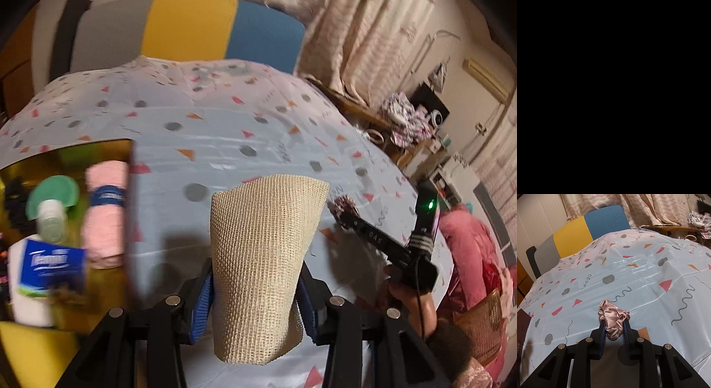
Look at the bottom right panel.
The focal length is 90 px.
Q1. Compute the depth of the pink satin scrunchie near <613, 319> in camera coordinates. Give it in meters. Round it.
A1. 0.11 meters

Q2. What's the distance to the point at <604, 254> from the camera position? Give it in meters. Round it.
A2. 0.34 meters

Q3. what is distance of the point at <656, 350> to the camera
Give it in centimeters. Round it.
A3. 6 centimeters

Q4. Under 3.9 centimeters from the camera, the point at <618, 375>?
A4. no

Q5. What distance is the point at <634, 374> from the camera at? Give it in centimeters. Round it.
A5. 7 centimeters

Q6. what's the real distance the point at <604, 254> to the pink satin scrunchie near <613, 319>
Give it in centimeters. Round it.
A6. 30 centimeters

